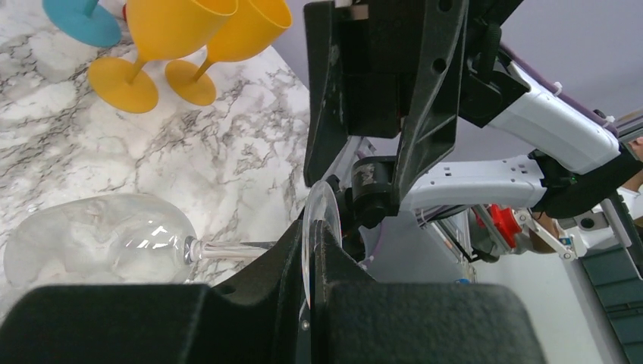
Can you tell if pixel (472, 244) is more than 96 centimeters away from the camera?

yes

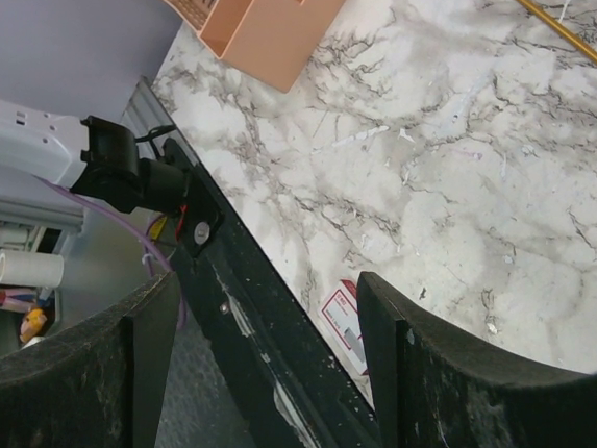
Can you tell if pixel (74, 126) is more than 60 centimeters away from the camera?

no

